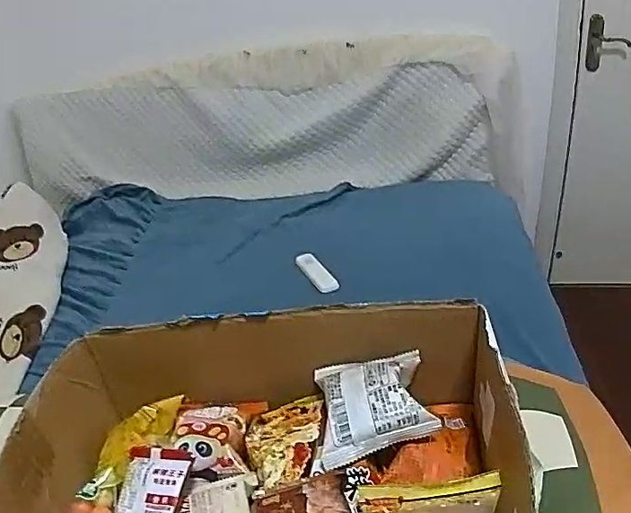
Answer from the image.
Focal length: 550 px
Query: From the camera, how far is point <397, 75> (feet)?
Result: Looks like 4.8 ft.
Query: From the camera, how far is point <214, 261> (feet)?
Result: Looks like 4.4 ft.
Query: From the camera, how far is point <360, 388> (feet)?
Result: Looks like 1.2 ft.
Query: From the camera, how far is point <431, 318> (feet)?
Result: Looks like 1.3 ft.
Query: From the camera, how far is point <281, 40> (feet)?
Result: Looks like 4.9 ft.
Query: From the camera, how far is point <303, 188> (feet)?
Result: Looks like 5.3 ft.
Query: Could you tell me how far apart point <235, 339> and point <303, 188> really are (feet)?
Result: Around 4.0 ft, point to point.
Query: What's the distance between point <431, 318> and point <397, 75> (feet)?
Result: It comes to 4.0 ft.
